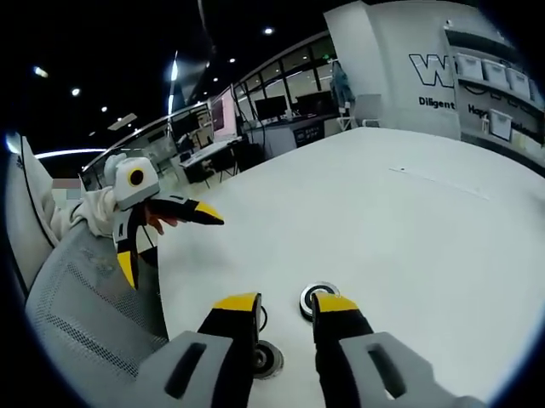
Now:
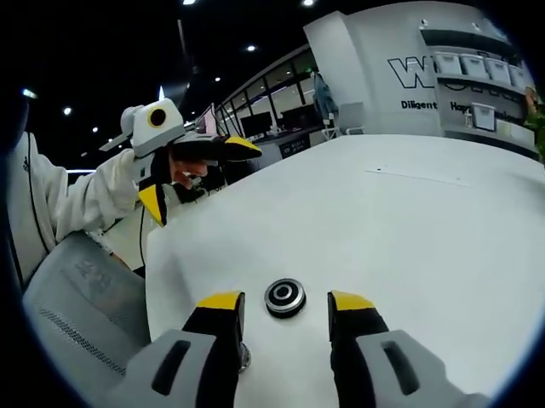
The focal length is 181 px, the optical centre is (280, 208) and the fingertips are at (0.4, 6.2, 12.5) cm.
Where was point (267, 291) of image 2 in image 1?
[303, 294]
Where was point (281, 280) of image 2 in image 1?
[316, 283]
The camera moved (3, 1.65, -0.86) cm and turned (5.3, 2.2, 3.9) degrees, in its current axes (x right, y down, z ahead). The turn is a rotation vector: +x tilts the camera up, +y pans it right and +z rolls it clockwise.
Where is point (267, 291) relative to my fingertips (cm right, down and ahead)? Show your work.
Match in image 1: (303, 294)
Lens distortion: too large to triangulate
Depth by eye ≈ 17.6 cm
Right of the camera ≈ -1.4 cm
Down from the camera ≈ 8.8 cm
From the fingertips = (right, down, depth) − fingertips = (-1.4, 8.8, 17.6) − (0.4, 6.2, 12.5) = (-1.8, 2.6, 5.1) cm
If I closed now, would that point be between the fingertips? no
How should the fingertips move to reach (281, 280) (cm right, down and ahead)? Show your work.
Match in image 1: (316, 283)
Lens distortion: too large to triangulate
Depth by eye ≈ 18.5 cm
Right of the camera ≈ 0.1 cm
Down from the camera ≈ 7.9 cm
From the fingertips = (right, down, depth) − fingertips = (0.1, 7.9, 18.5) − (0.4, 6.2, 12.5) = (-0.3, 1.7, 6.0) cm
If I closed now, would that point be between the fingertips? no
